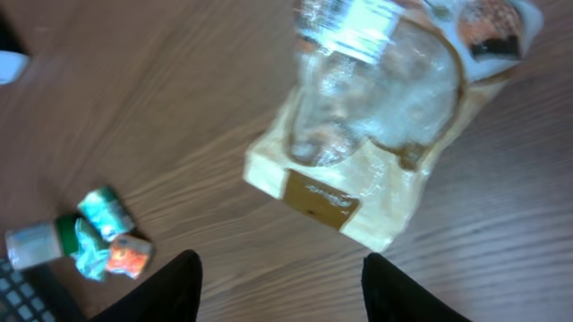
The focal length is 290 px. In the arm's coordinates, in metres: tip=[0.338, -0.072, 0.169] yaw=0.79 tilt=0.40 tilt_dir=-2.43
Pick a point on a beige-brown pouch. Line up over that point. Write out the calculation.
Beige-brown pouch: at (343, 156)
Going straight down, the gripper lands at: (363, 133)
Offset right in the picture: about -0.014 m
Offset up in the picture: about -0.022 m
Picture right, in the arm's axes = (cos(yaw), sin(yaw)) = (cos(0.79), sin(0.79)) = (0.704, 0.710)
Picture up, in the arm's axes = (-sin(yaw), cos(yaw)) = (-0.710, 0.704)
Move = offset right * picture right + offset up * picture up = -0.014 * (0.704, 0.710) + (-0.022) * (-0.710, 0.704) = (0.006, -0.025) m
New position = tip + move = (0.338, -0.072) + (0.006, -0.025) = (0.344, -0.097) m
Distance to move = sqrt(0.006^2 + (-0.025)^2) = 0.026 m
Lined up before moving (within 0.02 m)? 0.026 >= 0.02, so no
